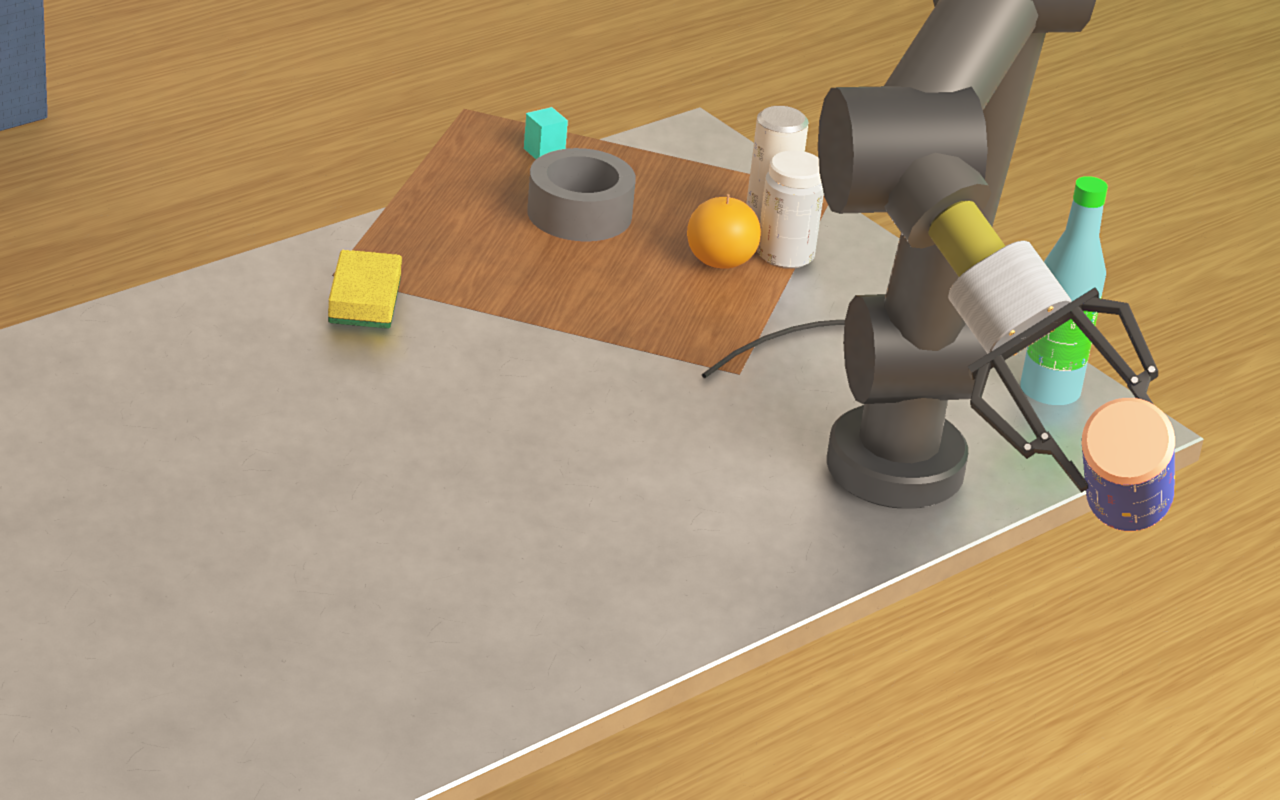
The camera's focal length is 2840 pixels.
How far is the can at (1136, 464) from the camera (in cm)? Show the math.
Real span ≈ 6.4 cm
Edge pixels: (1083, 464), (1173, 464)
Span in the image = 1173 − 1083 = 90 px
Distance from the camera = focal length × real span / span in the image = 2840 × 6.4 / 90 = 202.0 cm
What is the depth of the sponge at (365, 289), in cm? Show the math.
Real span ≈ 6.4 cm
Edge pixels: (332, 286), (397, 292)
Span in the image = √((397 − 332)² + (292 − 286)²) = 65 px
Distance from the camera = focal length × real span / span in the image = 2840 × 6.4 / 65 = 279.6 cm
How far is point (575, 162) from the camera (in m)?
2.993
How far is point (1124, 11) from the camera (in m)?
5.401
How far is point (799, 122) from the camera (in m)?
2.912
